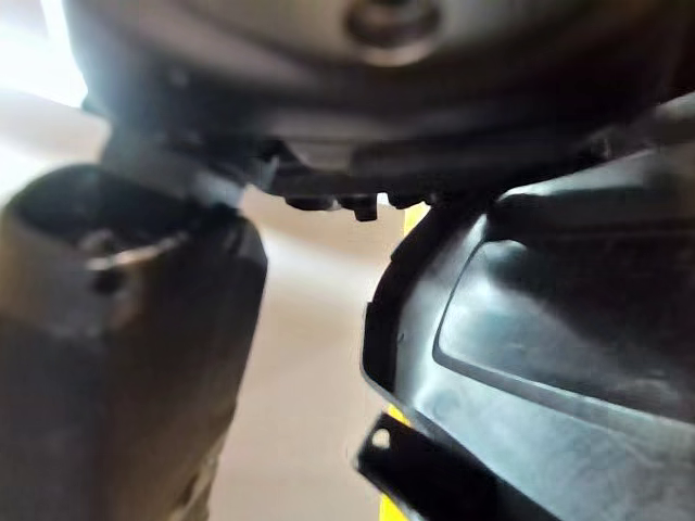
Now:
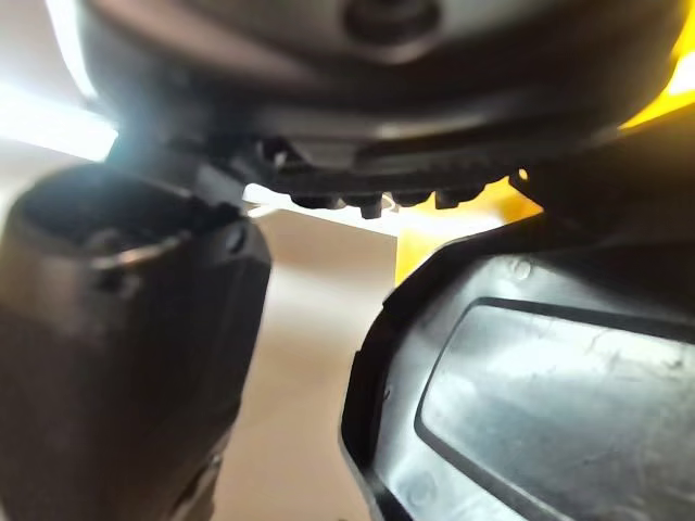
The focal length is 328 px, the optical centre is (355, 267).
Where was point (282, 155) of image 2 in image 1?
on the gripper
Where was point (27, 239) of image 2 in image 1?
on the gripper
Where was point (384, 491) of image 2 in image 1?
[410, 410]
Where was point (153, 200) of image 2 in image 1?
on the gripper
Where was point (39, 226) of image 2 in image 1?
on the gripper
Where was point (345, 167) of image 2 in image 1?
on the gripper
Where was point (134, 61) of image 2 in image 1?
on the gripper
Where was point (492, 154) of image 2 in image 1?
on the gripper
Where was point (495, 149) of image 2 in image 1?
on the gripper
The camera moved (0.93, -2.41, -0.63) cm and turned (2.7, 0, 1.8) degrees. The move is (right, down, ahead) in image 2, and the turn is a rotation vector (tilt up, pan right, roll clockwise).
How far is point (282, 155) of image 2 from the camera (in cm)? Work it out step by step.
Match in image 1: it moves with the camera, so can't triangulate
Depth ≈ 5.9 cm
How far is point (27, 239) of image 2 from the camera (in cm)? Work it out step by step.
Match in image 1: it moves with the camera, so can't triangulate
Depth ≈ 4.1 cm
